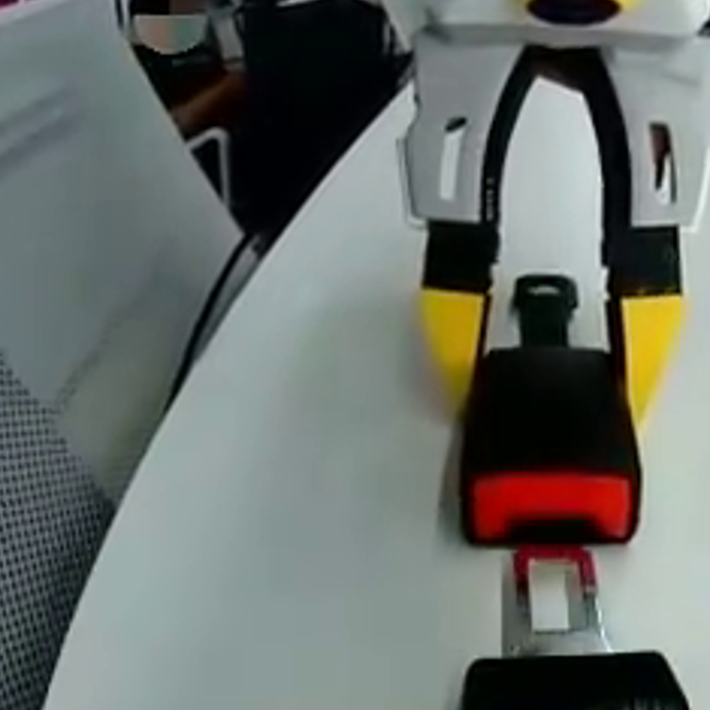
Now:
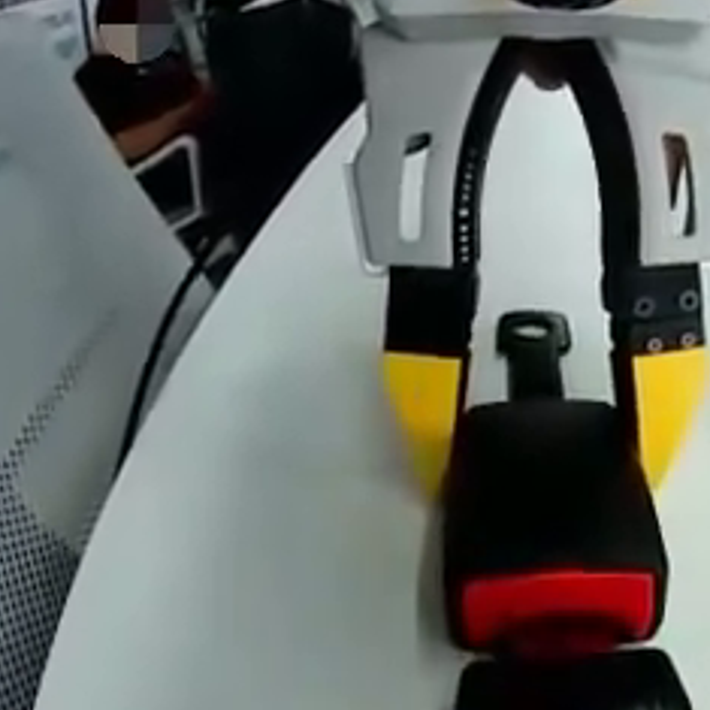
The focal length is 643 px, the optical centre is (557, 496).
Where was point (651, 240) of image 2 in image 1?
[639, 206]
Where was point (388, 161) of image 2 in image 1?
[432, 137]
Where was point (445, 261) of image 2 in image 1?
[474, 217]
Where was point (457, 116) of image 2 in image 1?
[488, 104]
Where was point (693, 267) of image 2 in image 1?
[673, 229]
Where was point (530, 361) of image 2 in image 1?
[541, 314]
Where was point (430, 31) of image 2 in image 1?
[470, 37]
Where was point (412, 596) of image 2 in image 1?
[434, 504]
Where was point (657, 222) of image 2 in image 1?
[644, 192]
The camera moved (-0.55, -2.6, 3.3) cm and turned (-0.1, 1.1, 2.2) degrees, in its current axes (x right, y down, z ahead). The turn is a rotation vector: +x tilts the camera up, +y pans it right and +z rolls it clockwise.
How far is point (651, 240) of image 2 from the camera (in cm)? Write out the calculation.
Same point in image 1: (639, 206)
Lens distortion: too large to triangulate
Depth by eye ≈ 15.8 cm
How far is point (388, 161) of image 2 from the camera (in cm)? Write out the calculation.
Same point in image 1: (432, 137)
Lens distortion: too large to triangulate
Depth by eye ≈ 13.9 cm
